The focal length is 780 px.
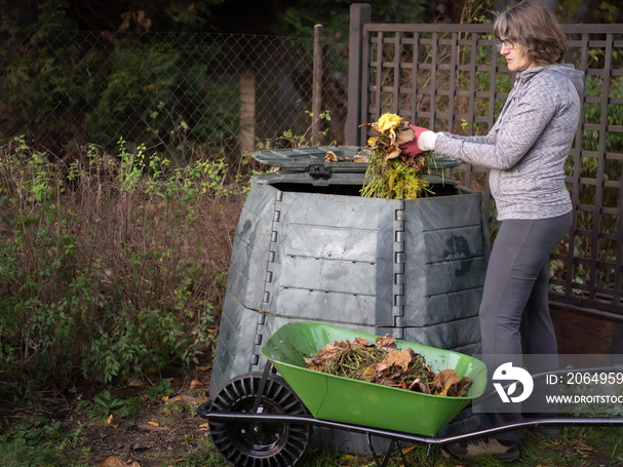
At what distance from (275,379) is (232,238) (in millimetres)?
1852

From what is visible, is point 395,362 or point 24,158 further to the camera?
point 24,158

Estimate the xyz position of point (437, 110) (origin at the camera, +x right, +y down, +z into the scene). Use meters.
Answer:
(1.06, -1.04, 6.60)

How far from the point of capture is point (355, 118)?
534cm

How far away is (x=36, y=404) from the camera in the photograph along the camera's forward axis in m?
4.19

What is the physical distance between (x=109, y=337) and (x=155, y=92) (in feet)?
12.3

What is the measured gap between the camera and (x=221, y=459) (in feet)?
12.1

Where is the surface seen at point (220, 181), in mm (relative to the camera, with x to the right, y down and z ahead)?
(-639, -366, 5487)

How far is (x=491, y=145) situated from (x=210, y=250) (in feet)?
7.83

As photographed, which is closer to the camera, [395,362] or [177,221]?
[395,362]

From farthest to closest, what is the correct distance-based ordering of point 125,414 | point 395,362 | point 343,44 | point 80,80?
point 343,44 → point 80,80 → point 125,414 → point 395,362

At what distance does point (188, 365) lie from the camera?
4.60m

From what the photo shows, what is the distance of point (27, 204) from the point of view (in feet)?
15.6

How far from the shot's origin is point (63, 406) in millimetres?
4252

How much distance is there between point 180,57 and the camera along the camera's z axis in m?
8.21

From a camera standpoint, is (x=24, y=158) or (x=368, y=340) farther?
(x=24, y=158)

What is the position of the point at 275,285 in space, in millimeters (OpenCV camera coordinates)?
(-168, 244, 3660)

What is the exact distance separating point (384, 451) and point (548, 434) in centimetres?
89

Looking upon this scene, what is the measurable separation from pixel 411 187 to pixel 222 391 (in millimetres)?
1248

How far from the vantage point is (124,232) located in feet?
15.6

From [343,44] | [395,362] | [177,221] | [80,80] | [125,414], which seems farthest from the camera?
[343,44]

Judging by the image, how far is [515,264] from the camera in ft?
11.0

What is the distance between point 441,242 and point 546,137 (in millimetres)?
673
